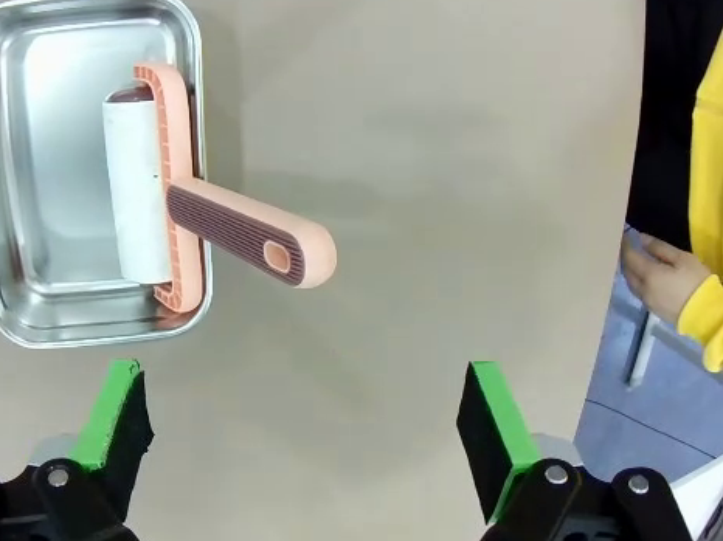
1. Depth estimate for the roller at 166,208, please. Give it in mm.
about 277 millimeters
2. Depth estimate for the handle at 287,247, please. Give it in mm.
about 201 millimeters
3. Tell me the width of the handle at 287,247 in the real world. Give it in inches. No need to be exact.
about 1 inch
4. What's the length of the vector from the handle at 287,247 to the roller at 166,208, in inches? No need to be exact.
about 4 inches
